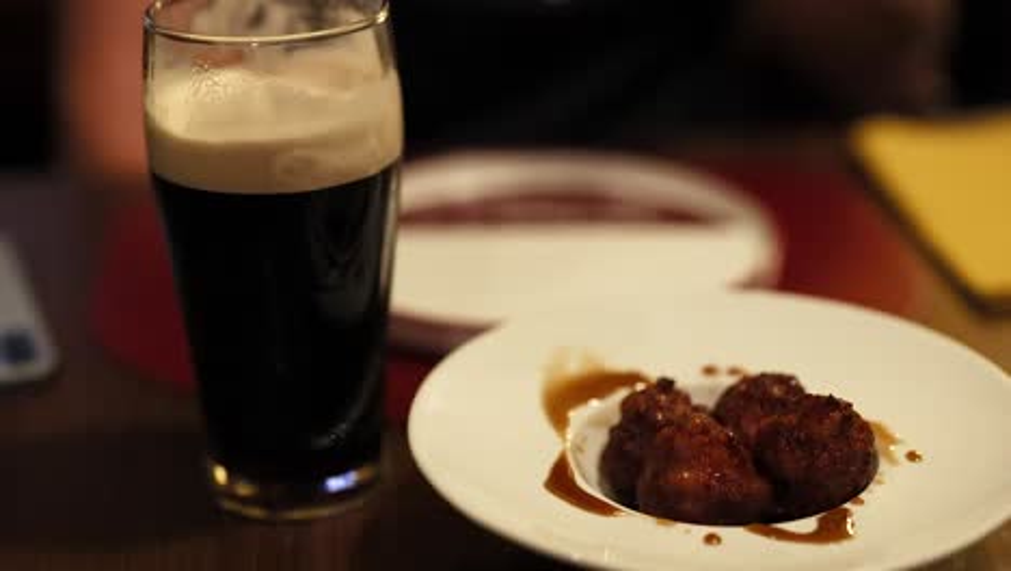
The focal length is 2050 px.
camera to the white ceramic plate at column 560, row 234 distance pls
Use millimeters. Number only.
901

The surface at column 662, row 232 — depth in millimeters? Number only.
894

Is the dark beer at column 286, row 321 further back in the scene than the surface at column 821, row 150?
Nope

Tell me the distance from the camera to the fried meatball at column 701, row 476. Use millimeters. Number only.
617

